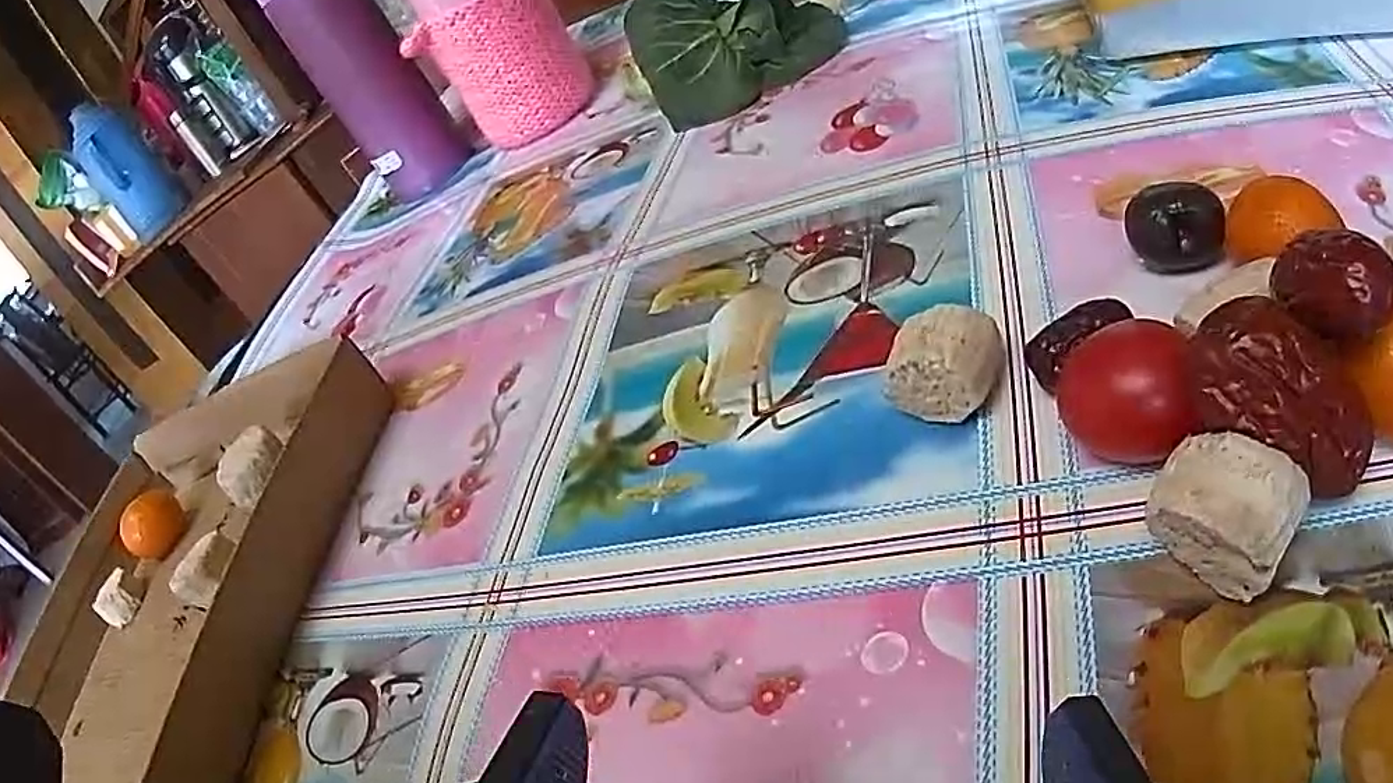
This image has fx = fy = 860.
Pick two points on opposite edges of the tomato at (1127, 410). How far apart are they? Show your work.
Physical span: about 3.0 cm
Endpoints: (1115, 323), (1135, 467)
Apparent span = sqrt((1135 - 1115)^2 + (467 - 323)^2) = 145 px
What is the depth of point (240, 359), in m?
0.447
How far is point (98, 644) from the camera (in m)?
0.319
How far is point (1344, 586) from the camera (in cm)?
14.0
